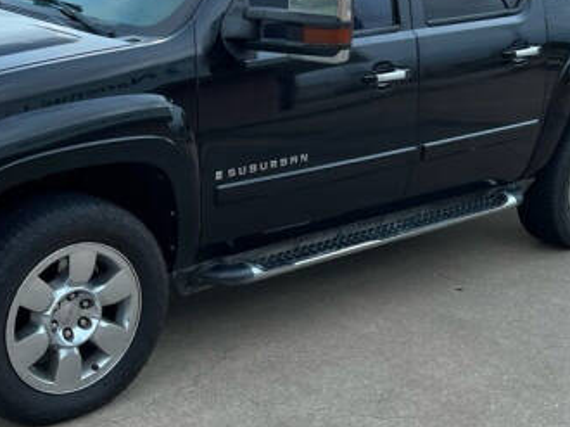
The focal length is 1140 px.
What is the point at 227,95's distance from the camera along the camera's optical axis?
4153 millimetres

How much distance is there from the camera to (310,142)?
14.7 ft

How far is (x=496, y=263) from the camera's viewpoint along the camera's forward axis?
19.2 feet

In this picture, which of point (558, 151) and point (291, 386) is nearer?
point (291, 386)

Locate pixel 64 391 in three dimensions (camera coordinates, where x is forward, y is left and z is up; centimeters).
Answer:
(387, 75, -61)

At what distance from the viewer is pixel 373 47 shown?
4.65 m

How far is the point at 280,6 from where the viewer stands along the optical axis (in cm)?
430

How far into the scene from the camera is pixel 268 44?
411 cm

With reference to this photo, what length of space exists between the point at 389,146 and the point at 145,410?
156cm

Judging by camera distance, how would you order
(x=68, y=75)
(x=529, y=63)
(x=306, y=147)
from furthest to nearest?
(x=529, y=63) → (x=306, y=147) → (x=68, y=75)

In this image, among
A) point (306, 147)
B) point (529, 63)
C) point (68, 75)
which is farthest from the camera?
point (529, 63)

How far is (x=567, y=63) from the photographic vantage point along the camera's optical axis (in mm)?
5577

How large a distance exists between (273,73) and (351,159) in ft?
1.95

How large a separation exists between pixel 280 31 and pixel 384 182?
3.47ft

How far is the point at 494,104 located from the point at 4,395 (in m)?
2.69

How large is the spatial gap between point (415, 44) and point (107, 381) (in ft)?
6.38

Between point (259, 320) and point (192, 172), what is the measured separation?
3.55ft

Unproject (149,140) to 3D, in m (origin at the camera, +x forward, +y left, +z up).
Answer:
(3.88, 0.46, 0.25)

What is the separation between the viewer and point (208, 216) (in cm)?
423

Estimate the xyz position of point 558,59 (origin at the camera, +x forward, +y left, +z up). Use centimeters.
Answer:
(554, -133, 75)

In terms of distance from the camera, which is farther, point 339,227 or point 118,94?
point 339,227

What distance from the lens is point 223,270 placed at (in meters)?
4.33
